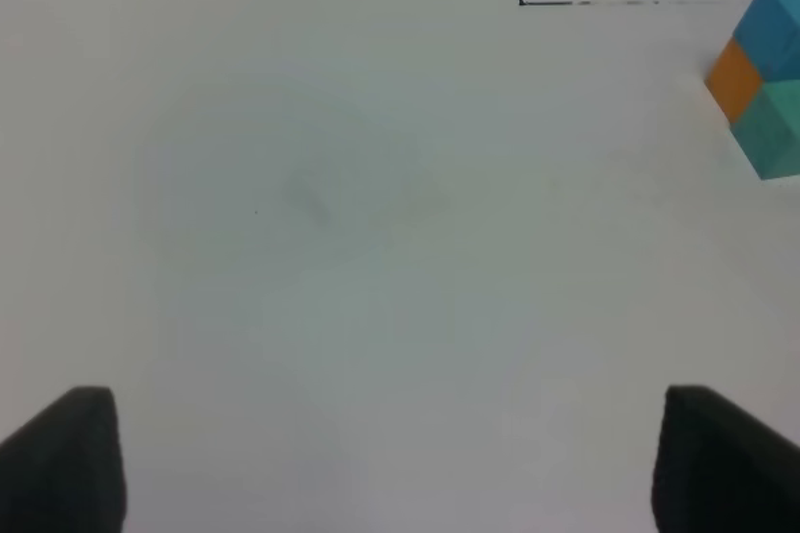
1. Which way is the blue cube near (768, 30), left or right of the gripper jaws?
right
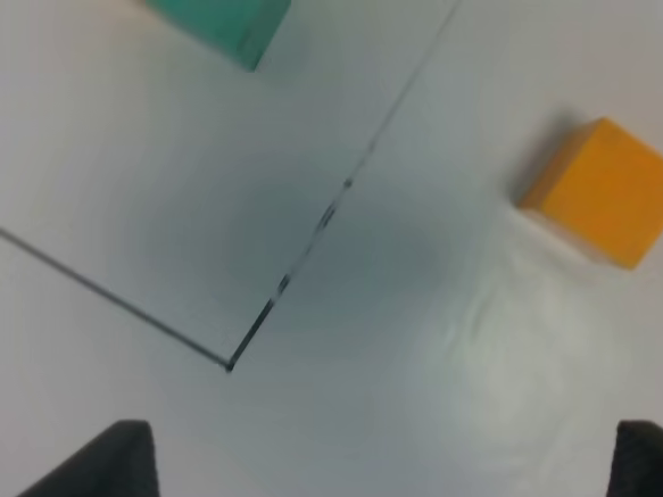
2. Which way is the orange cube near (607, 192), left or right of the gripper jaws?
right
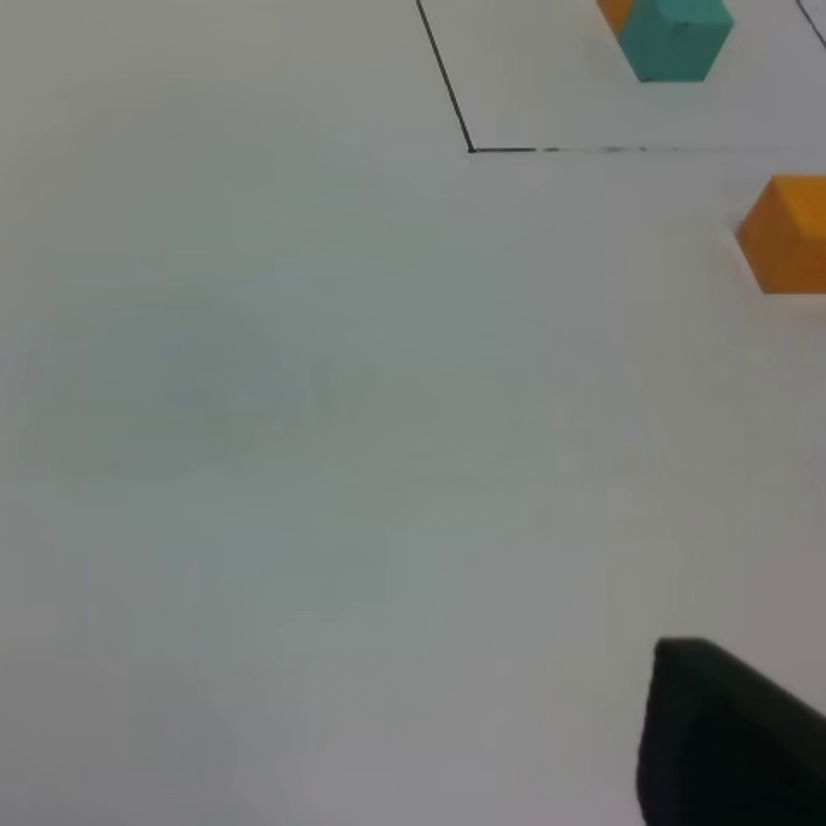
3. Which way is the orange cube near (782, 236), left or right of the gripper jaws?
right
